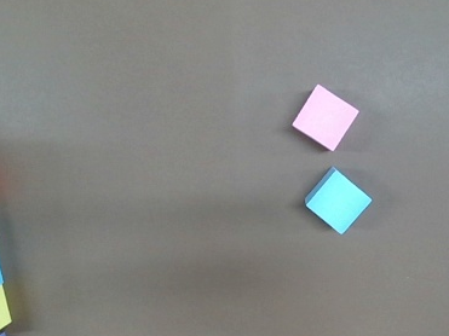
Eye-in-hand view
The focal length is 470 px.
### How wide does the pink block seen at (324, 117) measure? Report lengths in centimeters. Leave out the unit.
6.0

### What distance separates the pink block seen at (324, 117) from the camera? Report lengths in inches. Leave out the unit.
23.0

